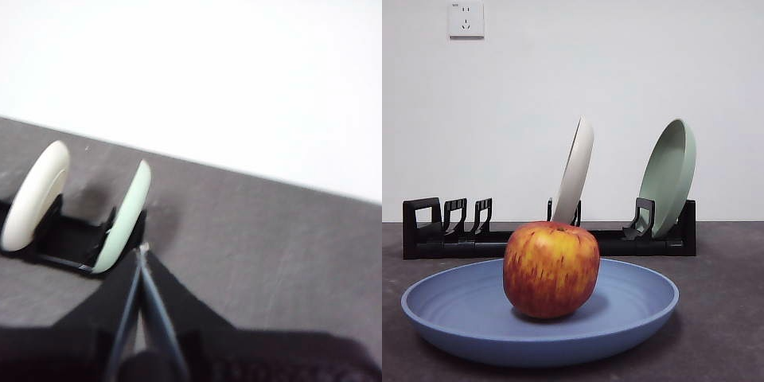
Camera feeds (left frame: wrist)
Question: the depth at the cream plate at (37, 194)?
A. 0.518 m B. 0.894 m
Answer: A

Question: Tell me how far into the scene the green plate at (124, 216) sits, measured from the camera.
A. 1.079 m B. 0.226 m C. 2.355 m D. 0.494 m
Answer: D

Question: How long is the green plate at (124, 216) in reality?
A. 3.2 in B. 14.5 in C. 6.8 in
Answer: C

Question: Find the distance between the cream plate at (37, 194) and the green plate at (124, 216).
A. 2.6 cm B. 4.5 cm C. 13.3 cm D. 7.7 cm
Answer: C

